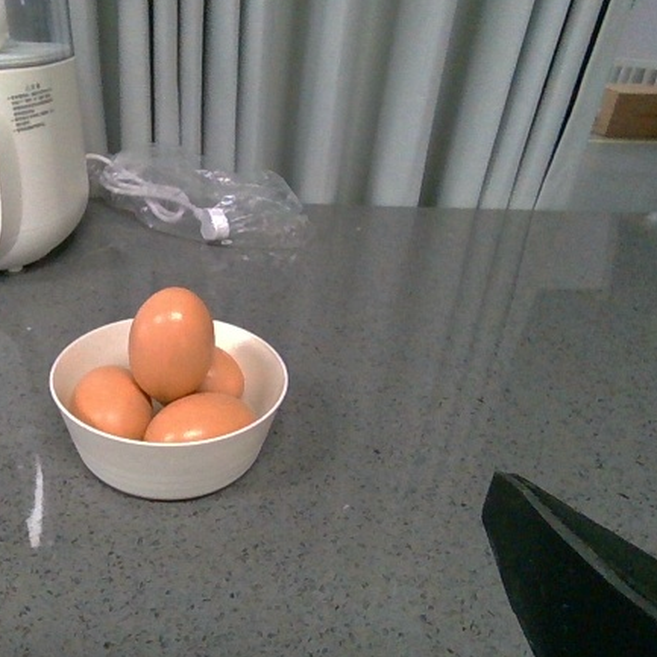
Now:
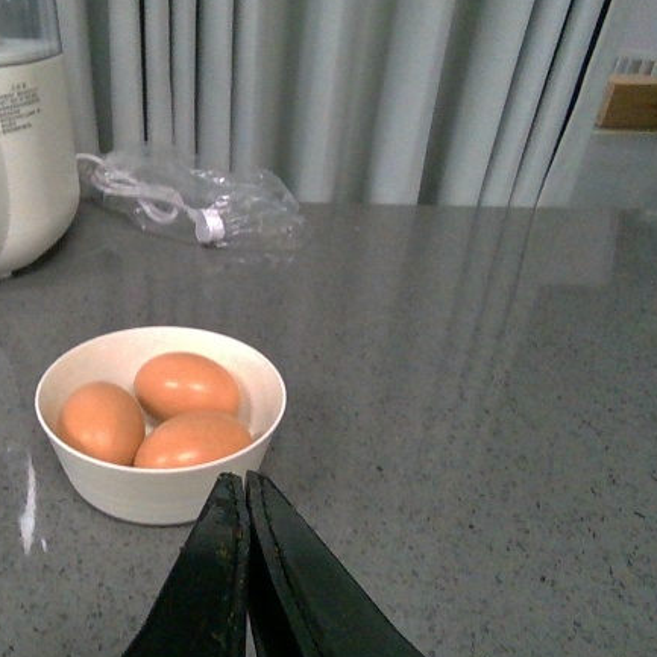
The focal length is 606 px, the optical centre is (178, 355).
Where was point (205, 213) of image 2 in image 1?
[211, 212]
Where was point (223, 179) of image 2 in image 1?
[228, 180]
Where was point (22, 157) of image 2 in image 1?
[35, 154]
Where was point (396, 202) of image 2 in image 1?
[397, 204]
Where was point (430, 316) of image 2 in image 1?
[428, 311]
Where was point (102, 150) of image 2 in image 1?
[110, 151]
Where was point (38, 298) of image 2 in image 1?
[49, 291]
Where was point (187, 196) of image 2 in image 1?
[193, 196]
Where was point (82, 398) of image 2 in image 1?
[94, 380]
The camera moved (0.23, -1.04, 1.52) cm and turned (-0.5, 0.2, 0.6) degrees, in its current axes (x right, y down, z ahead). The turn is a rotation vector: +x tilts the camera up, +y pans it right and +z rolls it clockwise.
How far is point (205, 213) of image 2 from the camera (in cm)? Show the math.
In image 1: (211, 212)
Lens distortion: small
Without the rotation = (211, 212) rotated by (0.5, -0.2, -0.6) degrees = (207, 206)
Disparity in y = 206 - 213 = -7 px, too small to triangulate
Depth by eye ~ 57.5 cm
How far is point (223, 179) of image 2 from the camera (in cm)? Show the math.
In image 1: (228, 180)
Lens distortion: small
Without the rotation = (228, 180) rotated by (0.5, -0.2, -0.6) degrees = (224, 174)
Disparity in y = 174 - 179 = -5 px, too small to triangulate
Depth by eye ~ 56.5 cm
